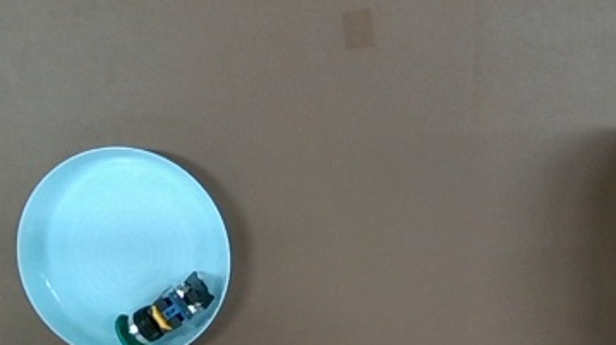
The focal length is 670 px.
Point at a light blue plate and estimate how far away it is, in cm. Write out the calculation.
Pixel: (103, 220)
Endpoints: (16, 255), (230, 255)
Size in pixels = 230 − 16 = 214 px
Actual size ≈ 18.5 cm
Distance from the camera = focal length × actual size ÷ size in pixels = 670 × 18.5 ÷ 214 = 57.9 cm
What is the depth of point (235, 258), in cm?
56.7
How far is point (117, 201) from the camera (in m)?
0.56
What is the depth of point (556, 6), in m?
0.52
